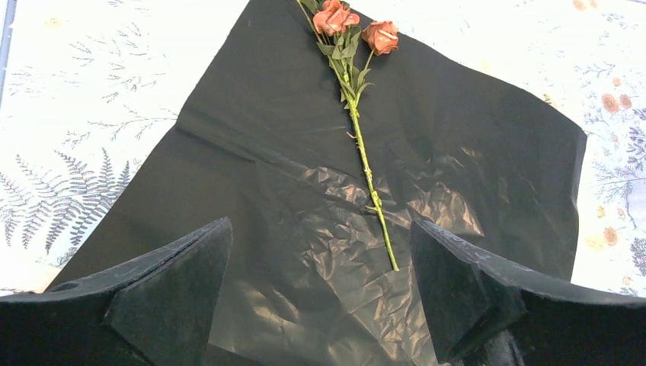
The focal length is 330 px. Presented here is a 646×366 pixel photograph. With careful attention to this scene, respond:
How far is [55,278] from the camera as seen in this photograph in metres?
0.296

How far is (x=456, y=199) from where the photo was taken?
17.00 inches

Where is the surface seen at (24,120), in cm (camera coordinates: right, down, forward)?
(-29.7, -6.5, 32.1)

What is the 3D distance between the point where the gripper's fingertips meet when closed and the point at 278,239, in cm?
21.8

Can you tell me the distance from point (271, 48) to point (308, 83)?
64 mm

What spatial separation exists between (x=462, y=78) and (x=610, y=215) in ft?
1.045

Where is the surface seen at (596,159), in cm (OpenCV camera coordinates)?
(44.1, -4.4, 52.5)

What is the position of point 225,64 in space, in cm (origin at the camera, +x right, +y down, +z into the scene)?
(-11.8, -14.6, 38.9)

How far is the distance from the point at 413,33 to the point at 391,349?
43.0 cm

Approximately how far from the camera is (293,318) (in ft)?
1.131

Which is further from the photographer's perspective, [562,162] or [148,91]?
[562,162]

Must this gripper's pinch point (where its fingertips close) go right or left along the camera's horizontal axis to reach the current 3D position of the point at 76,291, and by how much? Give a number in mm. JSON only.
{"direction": "left", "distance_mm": 51}

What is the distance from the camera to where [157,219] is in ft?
1.084

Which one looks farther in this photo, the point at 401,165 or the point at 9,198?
the point at 401,165

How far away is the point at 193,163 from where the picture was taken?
1.155 ft

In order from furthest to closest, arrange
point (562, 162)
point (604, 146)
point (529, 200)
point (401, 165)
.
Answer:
point (604, 146) → point (562, 162) → point (529, 200) → point (401, 165)

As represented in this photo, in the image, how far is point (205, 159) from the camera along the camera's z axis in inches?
14.01

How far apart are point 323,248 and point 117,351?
30.4cm

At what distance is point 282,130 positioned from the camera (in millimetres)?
388

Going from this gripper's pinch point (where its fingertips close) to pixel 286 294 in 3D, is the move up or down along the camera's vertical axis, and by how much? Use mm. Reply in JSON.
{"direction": "down", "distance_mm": 96}

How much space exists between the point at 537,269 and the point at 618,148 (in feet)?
0.961

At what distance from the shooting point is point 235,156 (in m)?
0.366

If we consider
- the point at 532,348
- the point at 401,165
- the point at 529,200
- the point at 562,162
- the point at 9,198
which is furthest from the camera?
the point at 562,162

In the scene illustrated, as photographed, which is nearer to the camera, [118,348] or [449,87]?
[118,348]

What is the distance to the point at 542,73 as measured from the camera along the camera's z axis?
53.8 cm

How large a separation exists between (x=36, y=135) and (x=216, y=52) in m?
0.204

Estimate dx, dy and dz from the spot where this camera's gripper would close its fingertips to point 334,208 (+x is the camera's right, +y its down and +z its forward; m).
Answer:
(0.013, 0.007, 0.234)
